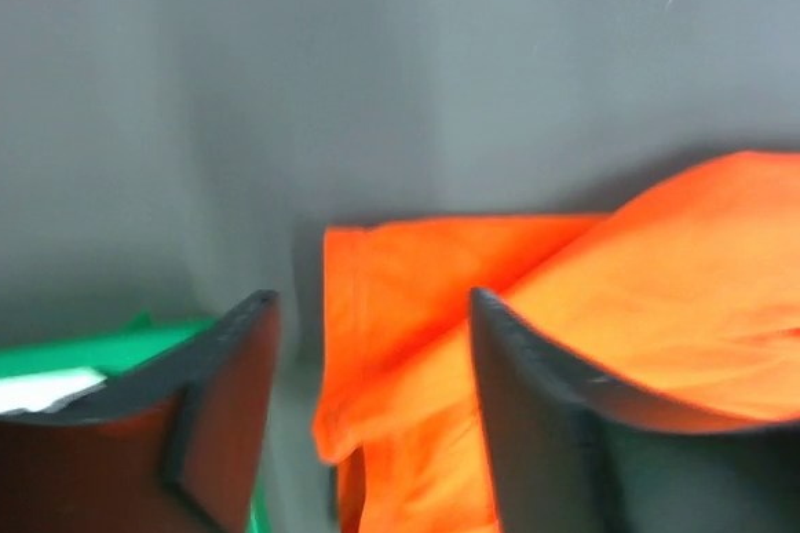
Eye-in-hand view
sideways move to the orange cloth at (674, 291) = 14 cm right.
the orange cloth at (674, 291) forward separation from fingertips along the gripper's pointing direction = 6 cm.
